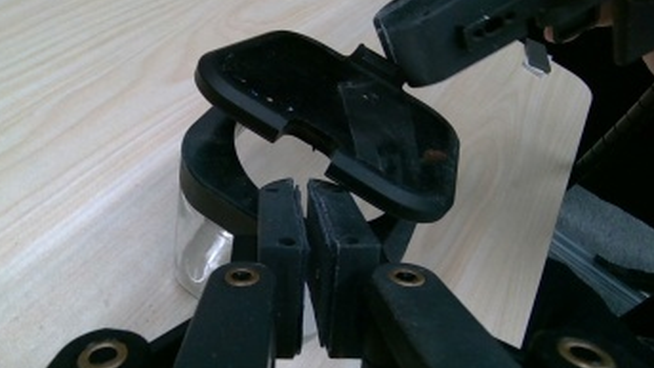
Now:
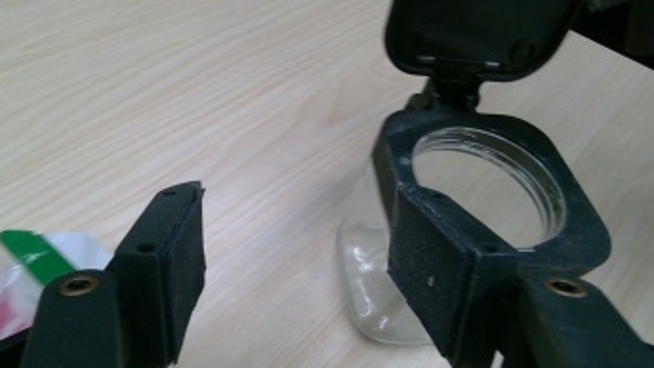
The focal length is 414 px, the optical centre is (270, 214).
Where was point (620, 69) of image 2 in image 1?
hidden
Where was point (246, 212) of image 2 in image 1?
[67, 185]
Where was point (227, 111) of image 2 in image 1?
[50, 68]
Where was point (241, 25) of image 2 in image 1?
out of view
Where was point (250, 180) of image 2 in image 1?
[74, 147]
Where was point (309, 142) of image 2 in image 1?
[150, 101]
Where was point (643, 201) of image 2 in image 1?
[484, 151]
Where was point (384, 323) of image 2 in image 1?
hidden
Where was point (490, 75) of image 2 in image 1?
moved
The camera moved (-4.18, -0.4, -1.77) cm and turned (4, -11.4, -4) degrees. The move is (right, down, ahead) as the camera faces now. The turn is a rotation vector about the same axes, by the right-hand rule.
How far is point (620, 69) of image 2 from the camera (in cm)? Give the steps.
Match in image 1: hidden, so can't triangulate
Estimated depth ≈ 36.9 cm
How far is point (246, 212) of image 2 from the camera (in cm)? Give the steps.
Match in image 1: (67, 185)
Lens distortion: small
With the camera's turn undone = (67, 185) rotated by (-4, 11.4, 4) degrees = (163, 205)
Parallax in x = 163 − 246 = -83 px
Pixels from centre = 163 − 270 = -107 px
Depth = (focal length × move right − pixels from centre × move ahead) / parallax = (414 × (-4.18) − (-107) × (-1.77)) / (-83) = (-1730.52 − 189.39) / (-83) = -1919.91 / (-83) = 23.1 cm
